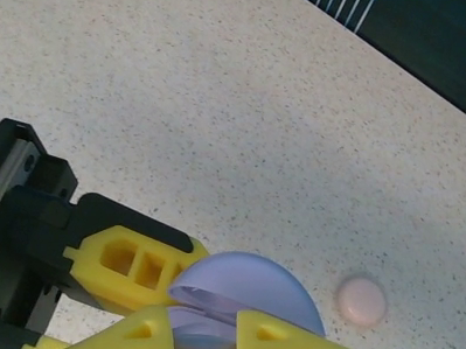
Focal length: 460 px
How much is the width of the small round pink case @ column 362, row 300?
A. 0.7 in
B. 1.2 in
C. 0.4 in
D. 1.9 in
D
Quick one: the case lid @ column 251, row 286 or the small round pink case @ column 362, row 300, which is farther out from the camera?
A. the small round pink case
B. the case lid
A
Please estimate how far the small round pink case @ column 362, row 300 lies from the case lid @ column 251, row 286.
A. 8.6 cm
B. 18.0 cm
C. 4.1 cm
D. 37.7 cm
D
